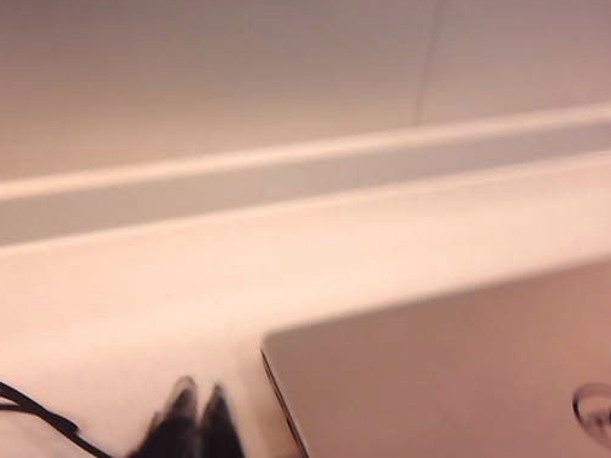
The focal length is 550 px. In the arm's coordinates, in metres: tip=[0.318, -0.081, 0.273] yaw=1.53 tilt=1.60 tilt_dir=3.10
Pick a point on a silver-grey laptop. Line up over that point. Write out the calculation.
Silver-grey laptop: at (501, 380)
Spot straight below the gripper: below the picture
Gap right in the picture ≈ 0.145 m
Gap up in the picture ≈ 0.162 m
Picture right, in the arm's axes = (cos(yaw), sin(yaw)) = (cos(1.53), sin(1.53)) = (0.041, 0.999)
Picture up, in the arm's axes = (-sin(yaw), cos(yaw)) = (-0.999, 0.041)
Move = gap right × picture right + gap up × picture up = 0.145 × (0.041, 0.999) + 0.162 × (-0.999, 0.041) = (-0.156, 0.151) m
New position = tip + move = (0.318, -0.081) + (-0.156, 0.151) = (0.162, 0.070) m
Length of the move = √((-0.156)² + 0.151²) = 0.217 m
Lined up before the move (within 0.02 m)? 0.217 ≥ 0.02, so no
